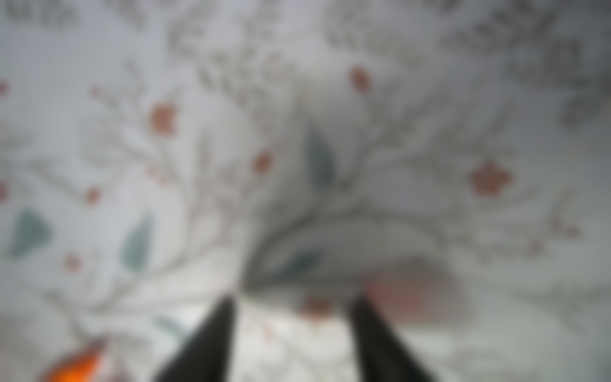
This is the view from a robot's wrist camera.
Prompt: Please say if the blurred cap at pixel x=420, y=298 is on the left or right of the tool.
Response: right

